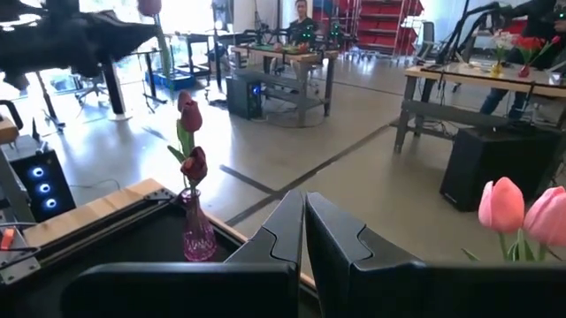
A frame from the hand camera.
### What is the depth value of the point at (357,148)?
2972 mm

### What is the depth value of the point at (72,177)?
2400 mm

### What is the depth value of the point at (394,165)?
2651 mm

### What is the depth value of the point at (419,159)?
2755 mm

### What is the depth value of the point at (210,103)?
4302 mm

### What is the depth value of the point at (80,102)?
4039 mm

